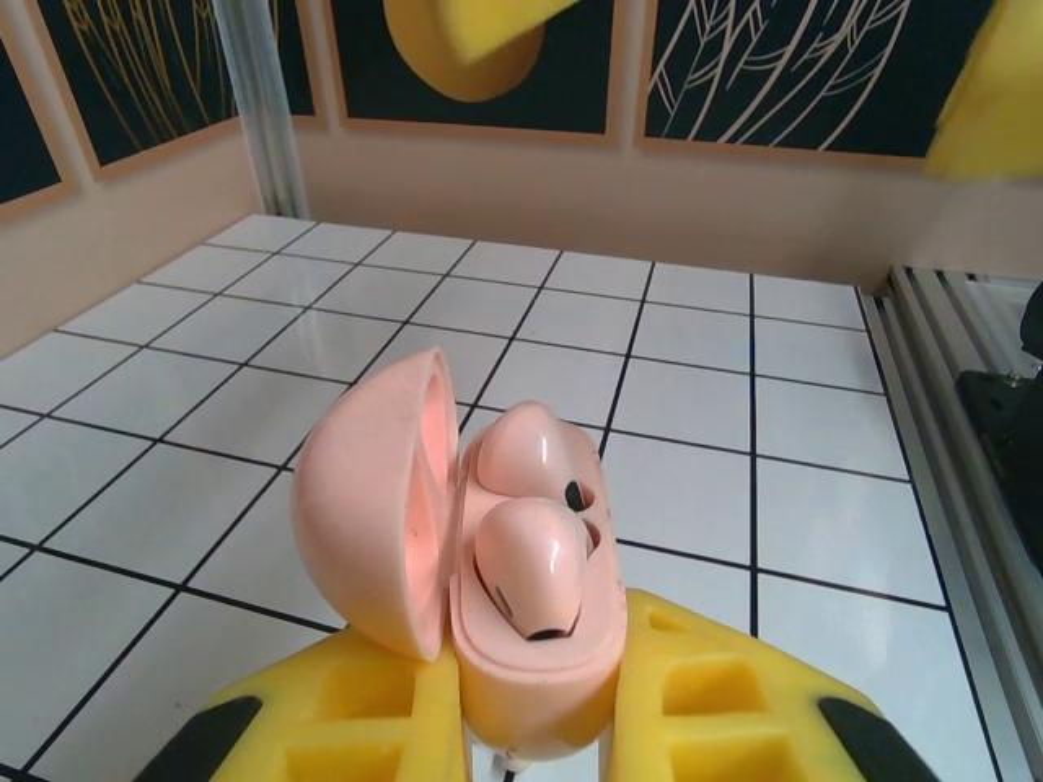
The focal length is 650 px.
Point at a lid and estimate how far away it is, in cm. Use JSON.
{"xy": [377, 507], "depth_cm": 6.6}
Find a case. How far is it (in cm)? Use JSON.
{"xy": [538, 654], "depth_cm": 6.8}
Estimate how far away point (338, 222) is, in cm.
84.5
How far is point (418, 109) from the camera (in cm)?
73.4
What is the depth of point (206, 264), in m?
0.68
